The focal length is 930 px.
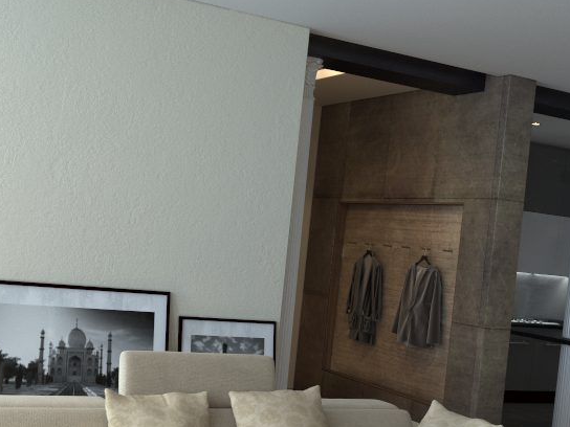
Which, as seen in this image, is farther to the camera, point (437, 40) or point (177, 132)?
point (437, 40)

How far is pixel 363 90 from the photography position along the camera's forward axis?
8599mm

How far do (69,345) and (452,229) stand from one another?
140 inches

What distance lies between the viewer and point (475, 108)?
24.7 ft

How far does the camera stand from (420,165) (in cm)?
811

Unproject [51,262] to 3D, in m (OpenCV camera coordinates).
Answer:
(-1.39, 0.29, 5.59)

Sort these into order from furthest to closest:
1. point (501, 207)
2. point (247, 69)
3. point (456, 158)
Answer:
point (456, 158)
point (501, 207)
point (247, 69)

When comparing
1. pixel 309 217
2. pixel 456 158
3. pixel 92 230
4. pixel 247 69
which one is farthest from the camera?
pixel 309 217

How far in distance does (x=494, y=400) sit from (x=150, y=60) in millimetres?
3707

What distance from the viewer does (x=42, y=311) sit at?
5520mm

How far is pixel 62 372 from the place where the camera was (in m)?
5.52

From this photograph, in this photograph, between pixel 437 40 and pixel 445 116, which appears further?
pixel 445 116

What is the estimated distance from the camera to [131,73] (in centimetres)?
580

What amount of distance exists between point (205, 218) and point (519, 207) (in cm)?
265

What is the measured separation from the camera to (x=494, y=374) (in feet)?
23.6

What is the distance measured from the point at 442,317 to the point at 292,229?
176 cm

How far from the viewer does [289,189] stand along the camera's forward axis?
249 inches

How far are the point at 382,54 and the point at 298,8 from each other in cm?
127

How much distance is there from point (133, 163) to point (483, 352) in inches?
123

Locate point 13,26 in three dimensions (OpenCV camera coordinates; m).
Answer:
(-1.57, -1.08, 5.47)

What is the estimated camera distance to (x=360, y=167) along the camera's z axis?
898 cm

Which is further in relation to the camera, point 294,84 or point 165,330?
point 294,84

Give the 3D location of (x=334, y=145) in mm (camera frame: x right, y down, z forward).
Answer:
(507, -683, 9462)
